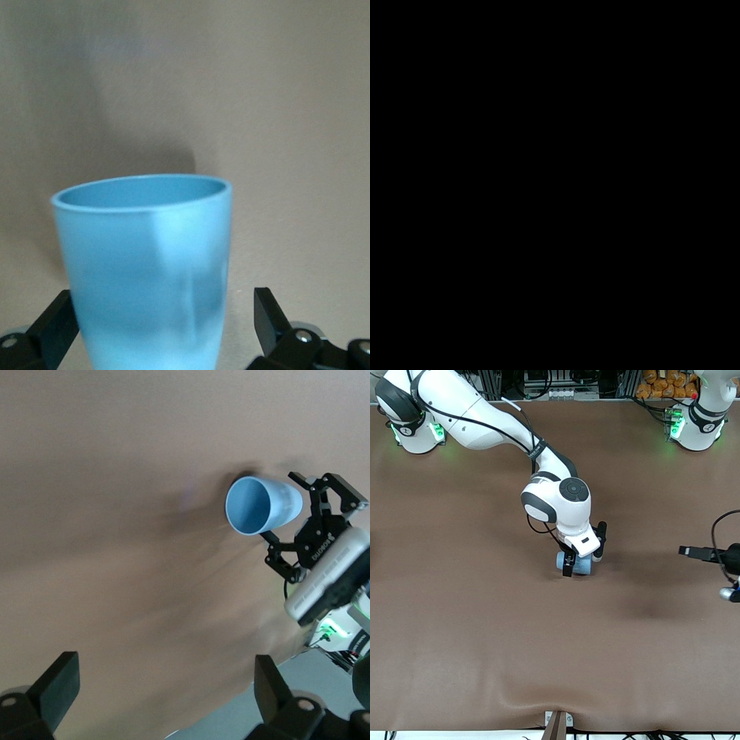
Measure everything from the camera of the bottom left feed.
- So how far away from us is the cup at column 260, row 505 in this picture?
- Approx. 45.1 centimeters.
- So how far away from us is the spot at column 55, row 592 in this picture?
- Approx. 35.2 centimeters.
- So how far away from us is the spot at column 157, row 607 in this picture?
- Approx. 47.3 centimeters.
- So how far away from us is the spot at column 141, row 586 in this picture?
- Approx. 42.8 centimeters.
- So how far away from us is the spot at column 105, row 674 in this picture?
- Approx. 48.9 centimeters.
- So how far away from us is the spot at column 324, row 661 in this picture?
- Approx. 104.7 centimeters.
